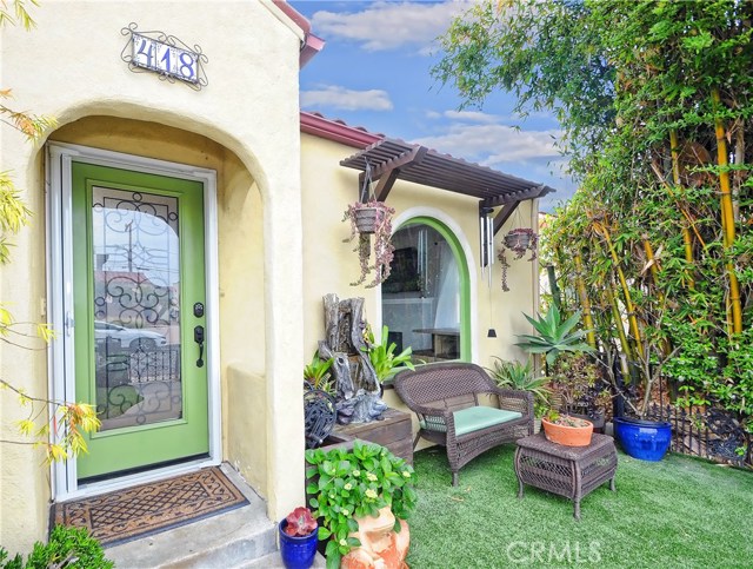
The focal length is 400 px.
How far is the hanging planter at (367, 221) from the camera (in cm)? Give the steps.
Edges: (365, 205), (365, 234)
Physical size ~ 27.7 cm
Size in the image = 234 - 205 = 29 px
Depth = focal length * physical size / size in the image = 400 * 27.7 / 29 = 382.1 cm
